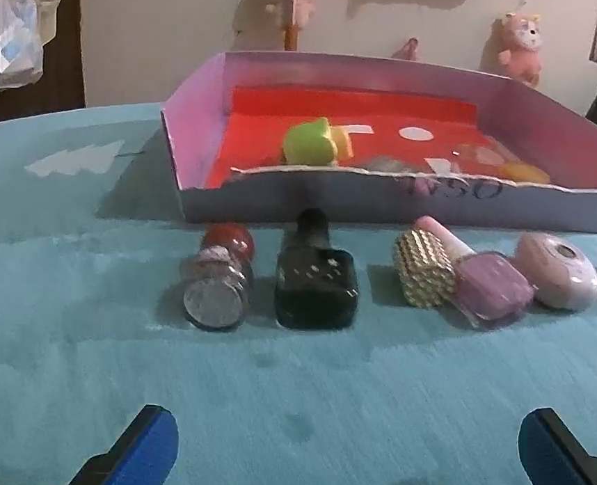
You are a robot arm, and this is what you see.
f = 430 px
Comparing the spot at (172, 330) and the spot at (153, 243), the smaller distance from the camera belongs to the spot at (172, 330).
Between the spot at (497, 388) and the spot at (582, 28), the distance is 161 cm.
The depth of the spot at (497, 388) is 15 cm.
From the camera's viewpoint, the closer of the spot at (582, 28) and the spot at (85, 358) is the spot at (85, 358).
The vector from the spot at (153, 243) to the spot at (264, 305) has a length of 8 cm.
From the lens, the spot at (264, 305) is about 19 cm away.
